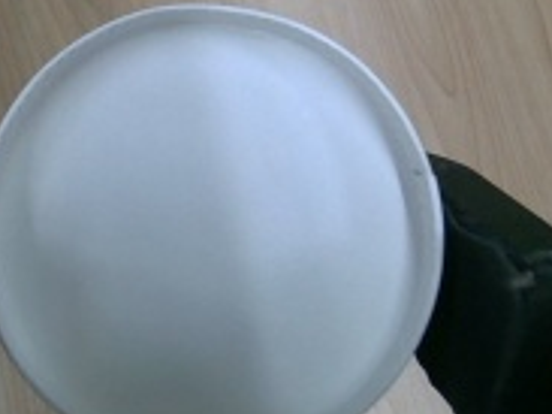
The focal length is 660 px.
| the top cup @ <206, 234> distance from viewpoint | 81 millimetres. |
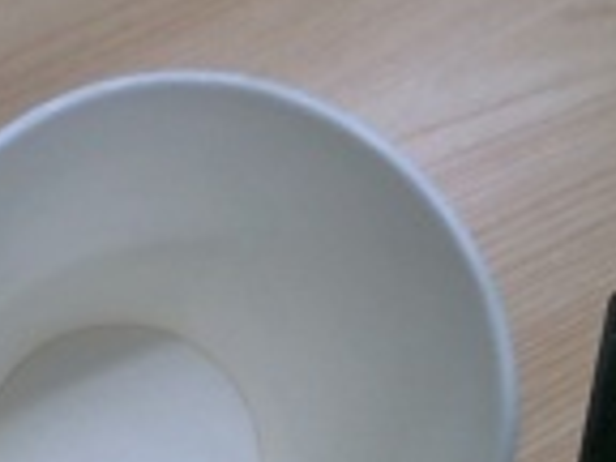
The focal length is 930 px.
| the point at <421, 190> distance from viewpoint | 114 millimetres. |
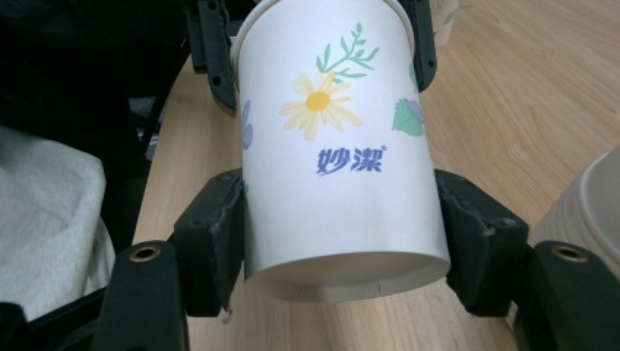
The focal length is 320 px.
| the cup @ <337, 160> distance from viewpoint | 74 millimetres. |
